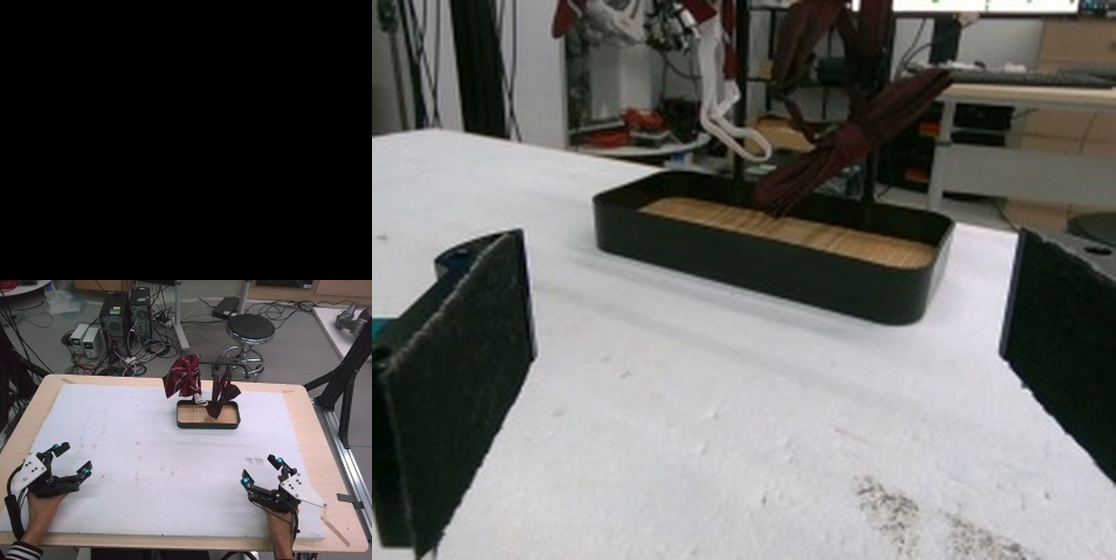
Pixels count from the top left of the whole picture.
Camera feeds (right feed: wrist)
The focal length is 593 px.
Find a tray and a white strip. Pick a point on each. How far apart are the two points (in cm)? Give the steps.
Tray: pixel (769, 256), depth ≈ 29.6 cm
White strip: pixel (709, 80), depth ≈ 35.2 cm
Offset in the image plane ≈ 10.8 cm
Depth offset = 35.2 - 29.6 = 5.6 cm
Distance = sqrt(offset in the image plane^2 + depth offset^2) = sqrt(10.8^2 + 5.6^2) = 12.2 cm
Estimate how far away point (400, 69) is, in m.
2.062
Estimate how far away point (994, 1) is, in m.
1.550
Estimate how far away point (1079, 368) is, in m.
0.081
